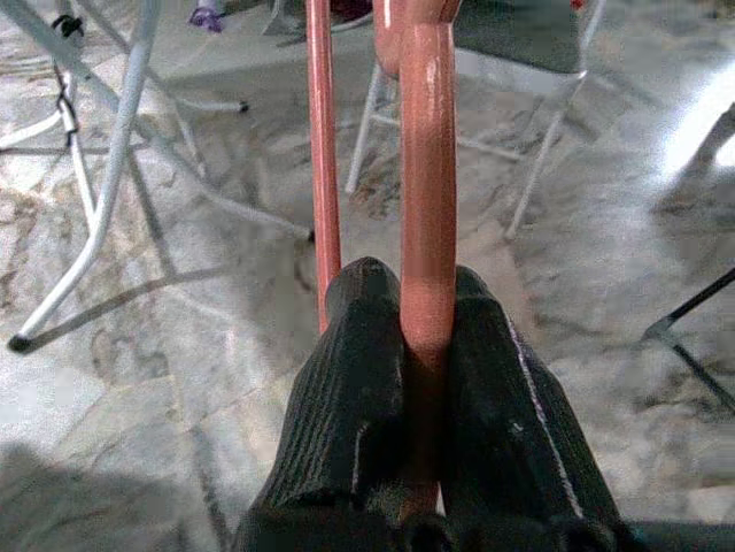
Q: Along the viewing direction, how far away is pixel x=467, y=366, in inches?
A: Around 2.4 inches.
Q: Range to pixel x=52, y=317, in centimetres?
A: Somewhere near 88.0 centimetres.
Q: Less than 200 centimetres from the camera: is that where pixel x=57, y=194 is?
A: yes
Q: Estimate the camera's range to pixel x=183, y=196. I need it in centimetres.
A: Pixel x=183, y=196 sits about 108.5 centimetres away.
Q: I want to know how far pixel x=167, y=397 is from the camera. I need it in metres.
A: 0.827 metres from the camera.
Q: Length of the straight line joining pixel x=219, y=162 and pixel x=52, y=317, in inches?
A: Best guess: 20.2 inches.
